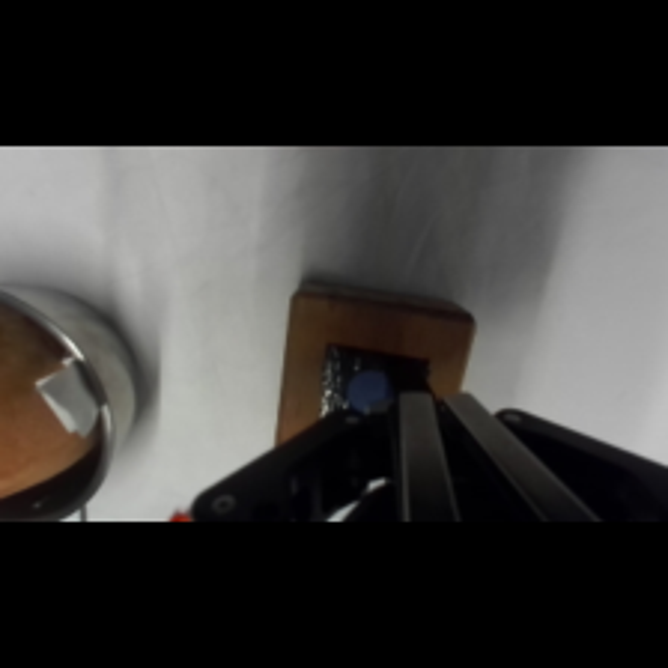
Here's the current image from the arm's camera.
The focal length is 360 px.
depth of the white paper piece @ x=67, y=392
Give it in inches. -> 6.1 inches
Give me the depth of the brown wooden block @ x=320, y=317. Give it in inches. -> 6.6 inches
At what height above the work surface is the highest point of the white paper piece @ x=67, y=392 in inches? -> 2.6 inches
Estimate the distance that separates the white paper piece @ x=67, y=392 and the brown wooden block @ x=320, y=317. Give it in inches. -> 4.5 inches
